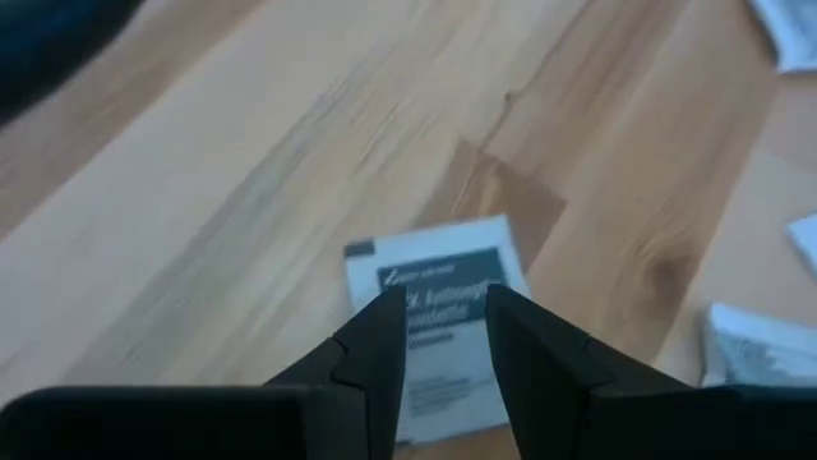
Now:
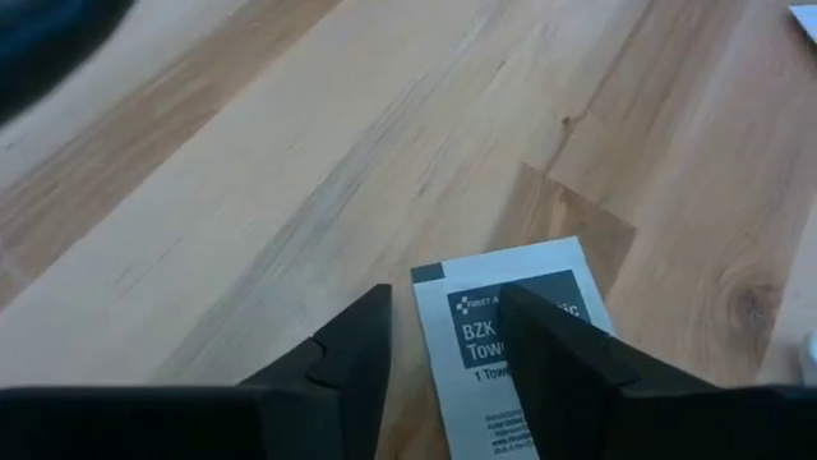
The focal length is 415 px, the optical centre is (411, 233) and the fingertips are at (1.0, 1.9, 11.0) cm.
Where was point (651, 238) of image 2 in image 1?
[578, 211]
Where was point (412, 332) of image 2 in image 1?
[340, 304]
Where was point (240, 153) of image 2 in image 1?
[190, 127]
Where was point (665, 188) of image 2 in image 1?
[598, 163]
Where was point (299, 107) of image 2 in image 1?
[249, 81]
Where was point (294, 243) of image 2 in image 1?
[237, 214]
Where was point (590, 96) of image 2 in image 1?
[533, 72]
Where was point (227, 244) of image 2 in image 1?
[175, 214]
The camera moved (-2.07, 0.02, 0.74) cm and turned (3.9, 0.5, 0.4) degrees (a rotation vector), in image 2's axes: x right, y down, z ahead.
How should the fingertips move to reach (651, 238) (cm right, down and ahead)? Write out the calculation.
Same point in image 1: (578, 211)
Lens distortion: small
With the camera's turn undone = (578, 211) rotated by (-3.9, -0.5, -0.4) degrees = (574, 238)
Parallax in x = 574 − 651 = -77 px
Pixels from centre = 574 − 411 = 163 px
Depth = (focal length × move right − pixels from centre × move ahead) ÷ parallax = (415 × (-2.07) − 163 × 0.74) ÷ (-77) = (-859.05 − 120.62) ÷ (-77) = -979.67 ÷ (-77) = 12.7 cm
Right of the camera = (x − centre x) × depth ÷ focal length = (651 − 411) × 12.7 ÷ 415 = 7.3 cm
Down from the camera = (y − centre y) × depth ÷ focal length = (238 − 233) × 12.7 ÷ 415 = 0.2 cm
Offset = (right, down, depth) − fingertips = (7.3, 0.2, 12.7) − (1.0, 1.9, 11.0) = (6.3, -1.7, 1.7) cm
Between the fingers? no
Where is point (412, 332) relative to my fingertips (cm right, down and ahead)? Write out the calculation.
Same point in image 1: (340, 304)
Lens distortion: small
With the camera's turn undone = (340, 304) rotated by (-3.9, -0.5, -0.4) degrees = (336, 334)
Parallax in x = 336 − 412 = -76 px
Pixels from centre = 336 − 411 = -75 px
Depth = (focal length × move right − pixels from centre × move ahead) ÷ parallax = (415 × (-2.07) − (-75) × 0.74) ÷ (-76) = (-859.05 − (-55.5)) ÷ (-76) = -803.55 ÷ (-76) = 10.6 cm
Right of the camera = (x − centre x) × depth ÷ focal length = (412 − 411) × 10.6 ÷ 415 = 0.0 cm
Down from the camera = (y − centre y) × depth ÷ focal length = (332 − 233) × 10.6 ÷ 415 = 2.5 cm
Offset = (right, down, depth) − fingertips = (0.0, 2.5, 10.6) − (1.0, 1.9, 11.0) = (-1.0, 0.6, -0.4) cm
Between the fingers? yes
